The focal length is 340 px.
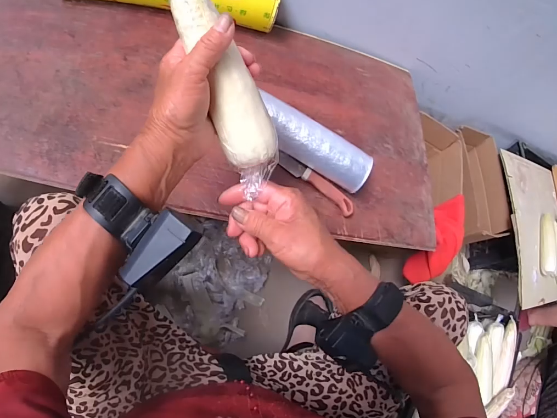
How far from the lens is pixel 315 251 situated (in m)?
0.303

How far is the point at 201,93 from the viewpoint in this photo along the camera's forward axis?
0.245 m

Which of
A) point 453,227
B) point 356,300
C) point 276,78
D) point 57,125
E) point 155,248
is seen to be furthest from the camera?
point 453,227

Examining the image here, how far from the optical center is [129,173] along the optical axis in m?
0.239

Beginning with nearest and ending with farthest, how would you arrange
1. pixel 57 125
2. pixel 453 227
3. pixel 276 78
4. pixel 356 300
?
pixel 356 300 < pixel 57 125 < pixel 276 78 < pixel 453 227

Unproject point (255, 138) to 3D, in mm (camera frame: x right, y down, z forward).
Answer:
(-19, -60, 287)

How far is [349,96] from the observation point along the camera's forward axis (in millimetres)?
583

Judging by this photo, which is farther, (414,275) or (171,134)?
(414,275)

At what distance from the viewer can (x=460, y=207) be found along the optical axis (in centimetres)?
65.8

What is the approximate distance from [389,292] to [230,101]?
0.753 ft

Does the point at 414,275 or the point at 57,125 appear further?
the point at 414,275

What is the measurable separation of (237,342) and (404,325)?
1.494ft

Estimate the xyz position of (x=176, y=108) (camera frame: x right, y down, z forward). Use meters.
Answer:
(-0.075, -0.075, 0.236)

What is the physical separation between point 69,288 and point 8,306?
5.8 cm

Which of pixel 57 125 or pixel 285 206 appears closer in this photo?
pixel 285 206

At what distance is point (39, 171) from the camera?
0.369 metres

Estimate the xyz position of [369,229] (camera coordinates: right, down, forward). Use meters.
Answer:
(0.144, 0.034, 0.519)

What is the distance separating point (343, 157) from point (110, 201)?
0.327 meters

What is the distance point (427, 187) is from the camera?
0.592 meters

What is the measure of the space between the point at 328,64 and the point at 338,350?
1.652ft

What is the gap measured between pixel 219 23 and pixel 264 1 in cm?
33.5

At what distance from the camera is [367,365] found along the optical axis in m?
0.305

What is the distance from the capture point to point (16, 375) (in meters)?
0.157
